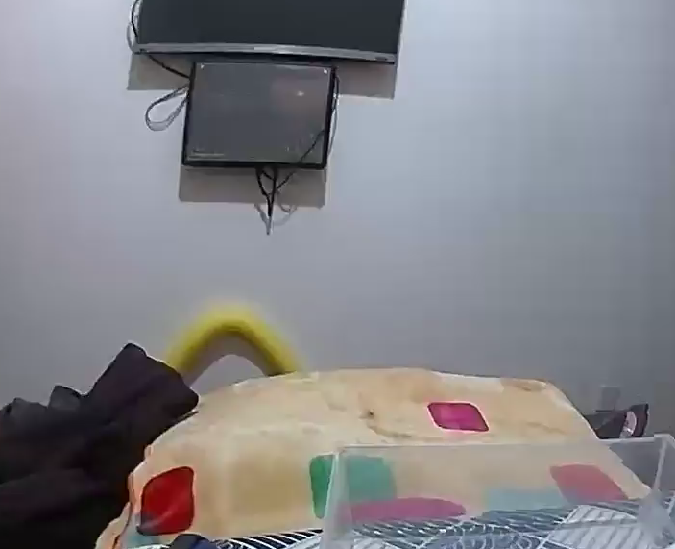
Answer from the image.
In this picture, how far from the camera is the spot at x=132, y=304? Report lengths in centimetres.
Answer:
163 cm
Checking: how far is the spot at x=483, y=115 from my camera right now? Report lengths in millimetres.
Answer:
1671 mm
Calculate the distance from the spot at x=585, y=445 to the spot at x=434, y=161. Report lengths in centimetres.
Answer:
137 cm
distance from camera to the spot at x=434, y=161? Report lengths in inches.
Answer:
66 in
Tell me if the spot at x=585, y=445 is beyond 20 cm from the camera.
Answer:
yes
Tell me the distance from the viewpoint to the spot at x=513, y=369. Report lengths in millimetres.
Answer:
1806 mm
